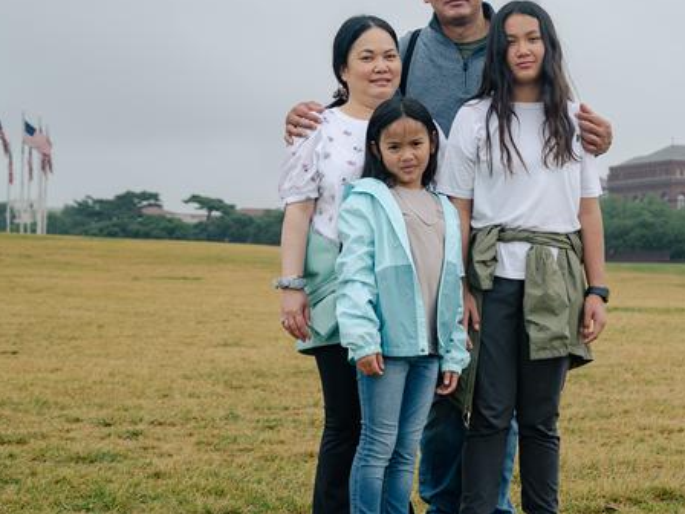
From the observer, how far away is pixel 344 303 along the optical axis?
371 centimetres

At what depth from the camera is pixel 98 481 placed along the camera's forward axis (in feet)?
17.6

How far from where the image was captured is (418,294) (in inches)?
148

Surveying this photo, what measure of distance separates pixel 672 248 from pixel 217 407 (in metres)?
49.0

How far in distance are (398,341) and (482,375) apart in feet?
1.51

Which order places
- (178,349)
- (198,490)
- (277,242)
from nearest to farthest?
(198,490) < (178,349) < (277,242)

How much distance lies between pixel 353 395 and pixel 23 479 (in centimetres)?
213

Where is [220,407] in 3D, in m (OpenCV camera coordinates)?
(-0.79, 0.99, 7.76)

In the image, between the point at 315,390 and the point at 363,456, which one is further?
the point at 315,390

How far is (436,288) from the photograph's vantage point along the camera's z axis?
12.5ft

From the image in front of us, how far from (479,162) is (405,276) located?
1.79 ft

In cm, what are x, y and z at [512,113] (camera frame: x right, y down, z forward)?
(59, -49, 395)

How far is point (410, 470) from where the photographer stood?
12.4 ft

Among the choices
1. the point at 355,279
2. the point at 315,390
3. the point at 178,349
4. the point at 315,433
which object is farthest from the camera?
the point at 178,349

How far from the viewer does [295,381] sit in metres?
9.10

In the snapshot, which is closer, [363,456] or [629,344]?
[363,456]

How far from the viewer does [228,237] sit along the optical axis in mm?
62675

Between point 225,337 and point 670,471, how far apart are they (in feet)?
26.4

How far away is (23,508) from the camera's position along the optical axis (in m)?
4.84

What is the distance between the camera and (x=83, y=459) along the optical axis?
596cm

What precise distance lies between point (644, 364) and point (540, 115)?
21.4 ft

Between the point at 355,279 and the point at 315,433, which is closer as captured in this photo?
the point at 355,279

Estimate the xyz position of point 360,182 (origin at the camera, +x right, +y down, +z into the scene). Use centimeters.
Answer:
(6, -24, 380)
